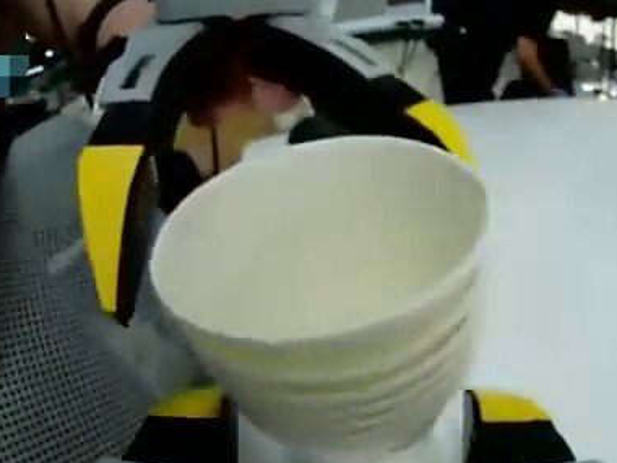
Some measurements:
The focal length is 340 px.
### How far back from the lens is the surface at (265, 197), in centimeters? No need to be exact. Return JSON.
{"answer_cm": 9}

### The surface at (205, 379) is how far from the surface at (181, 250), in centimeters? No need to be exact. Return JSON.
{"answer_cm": 15}

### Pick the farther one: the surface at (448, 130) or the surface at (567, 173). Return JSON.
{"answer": "surface at (567, 173)"}

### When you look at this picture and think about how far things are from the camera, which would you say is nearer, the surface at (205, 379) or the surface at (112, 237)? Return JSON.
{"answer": "surface at (112, 237)"}

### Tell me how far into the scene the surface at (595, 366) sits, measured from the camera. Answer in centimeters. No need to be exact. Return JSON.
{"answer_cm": 12}

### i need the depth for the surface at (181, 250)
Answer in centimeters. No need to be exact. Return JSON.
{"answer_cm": 8}

